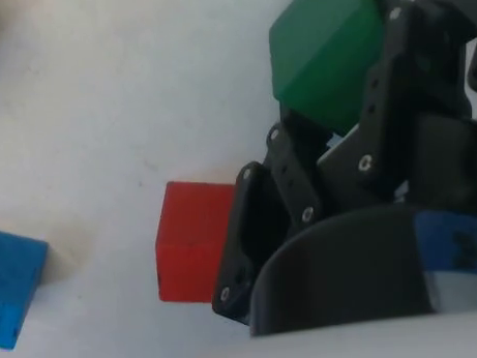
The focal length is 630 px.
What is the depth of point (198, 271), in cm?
34.2
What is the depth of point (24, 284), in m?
0.378
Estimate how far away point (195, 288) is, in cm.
35.1
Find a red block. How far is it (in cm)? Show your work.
Location: (190, 241)
Opposite edges: (179, 301), (201, 183)
Size in the image = √((201 - 179)² + (301 - 183)²) = 120 px
Actual size ≈ 6.7 cm
Depth = focal length · actual size / size in the image = 630 · 6.7 / 120 = 35.2 cm
